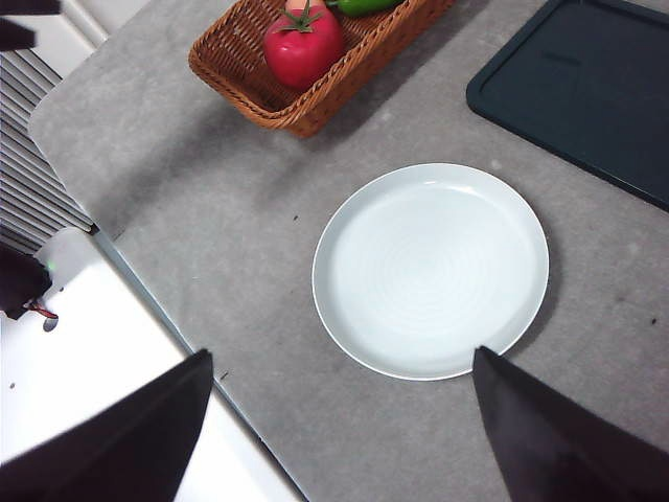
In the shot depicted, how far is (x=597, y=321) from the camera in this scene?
1.086ft

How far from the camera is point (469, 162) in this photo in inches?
16.50

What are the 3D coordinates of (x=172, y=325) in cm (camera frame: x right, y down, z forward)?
(-16.7, 7.5, 46.5)

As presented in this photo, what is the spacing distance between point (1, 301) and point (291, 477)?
1.210 feet

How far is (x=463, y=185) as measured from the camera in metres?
0.403

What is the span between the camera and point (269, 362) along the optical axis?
400 millimetres

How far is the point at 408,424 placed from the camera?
1.125ft

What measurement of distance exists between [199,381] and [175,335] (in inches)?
14.67

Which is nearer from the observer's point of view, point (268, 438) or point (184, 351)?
point (268, 438)

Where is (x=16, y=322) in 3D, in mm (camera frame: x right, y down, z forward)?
(-363, 81, 525)

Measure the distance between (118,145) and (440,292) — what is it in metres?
0.452

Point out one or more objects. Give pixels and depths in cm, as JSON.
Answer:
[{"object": "tomato", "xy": [304, 48], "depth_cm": 46.8}, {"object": "tray", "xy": [585, 93], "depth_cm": 40.5}, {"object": "plate", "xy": [431, 270], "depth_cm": 38.4}]

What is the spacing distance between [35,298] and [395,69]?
1.527ft

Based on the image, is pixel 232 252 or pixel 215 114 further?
pixel 215 114

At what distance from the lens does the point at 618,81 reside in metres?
0.400

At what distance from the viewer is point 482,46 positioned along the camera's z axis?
1.541 feet

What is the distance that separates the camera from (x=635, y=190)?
0.356m

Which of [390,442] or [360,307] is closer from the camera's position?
[390,442]
